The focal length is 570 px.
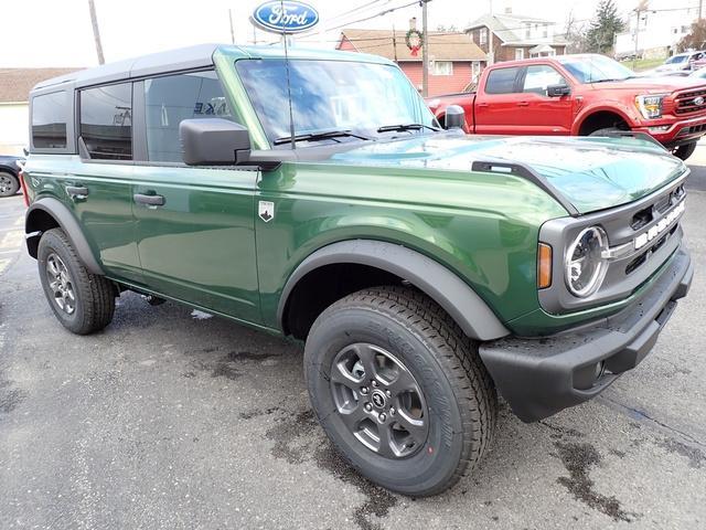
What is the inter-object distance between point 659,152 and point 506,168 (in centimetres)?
130

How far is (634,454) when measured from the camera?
2576mm

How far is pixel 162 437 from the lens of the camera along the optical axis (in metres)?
2.93

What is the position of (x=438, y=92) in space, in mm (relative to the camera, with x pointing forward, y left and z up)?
(44000, -6571, 13269)

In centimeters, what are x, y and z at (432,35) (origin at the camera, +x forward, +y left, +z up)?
(4562, -637, 1824)

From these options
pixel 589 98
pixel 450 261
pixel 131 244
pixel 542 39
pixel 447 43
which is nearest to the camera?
pixel 450 261

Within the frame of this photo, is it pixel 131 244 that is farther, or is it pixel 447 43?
pixel 447 43

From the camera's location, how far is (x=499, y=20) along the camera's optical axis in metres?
63.1

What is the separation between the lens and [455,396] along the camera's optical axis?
6.74 feet

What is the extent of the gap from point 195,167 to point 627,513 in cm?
249

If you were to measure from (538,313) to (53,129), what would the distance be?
3854 millimetres

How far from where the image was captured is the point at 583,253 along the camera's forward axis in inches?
76.3

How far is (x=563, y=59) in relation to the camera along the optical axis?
8.79 m

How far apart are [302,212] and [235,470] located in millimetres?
1221

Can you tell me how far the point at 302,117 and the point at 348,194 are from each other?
78 centimetres

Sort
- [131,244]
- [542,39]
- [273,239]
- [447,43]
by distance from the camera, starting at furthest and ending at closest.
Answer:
[542,39], [447,43], [131,244], [273,239]

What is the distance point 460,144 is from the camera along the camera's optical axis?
2906 millimetres

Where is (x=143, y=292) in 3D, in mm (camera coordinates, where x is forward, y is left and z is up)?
(3721, 1359, -176)

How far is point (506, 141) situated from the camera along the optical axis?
117 inches

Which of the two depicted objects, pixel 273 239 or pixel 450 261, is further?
pixel 273 239

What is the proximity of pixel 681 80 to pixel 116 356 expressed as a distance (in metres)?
8.02

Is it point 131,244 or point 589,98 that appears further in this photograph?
point 589,98

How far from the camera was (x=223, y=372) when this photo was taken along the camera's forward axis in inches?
143
